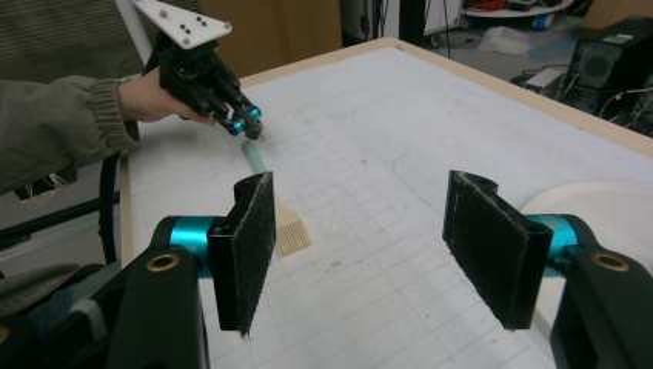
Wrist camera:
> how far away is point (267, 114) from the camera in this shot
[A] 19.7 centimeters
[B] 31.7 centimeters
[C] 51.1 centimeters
C
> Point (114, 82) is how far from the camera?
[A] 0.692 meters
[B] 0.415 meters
B
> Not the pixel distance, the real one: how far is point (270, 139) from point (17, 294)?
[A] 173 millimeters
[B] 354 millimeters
B
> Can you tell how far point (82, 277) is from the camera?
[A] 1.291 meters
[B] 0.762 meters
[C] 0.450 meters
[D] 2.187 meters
C
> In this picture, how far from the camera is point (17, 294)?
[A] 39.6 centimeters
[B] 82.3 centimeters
A
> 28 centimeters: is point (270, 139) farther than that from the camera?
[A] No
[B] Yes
B
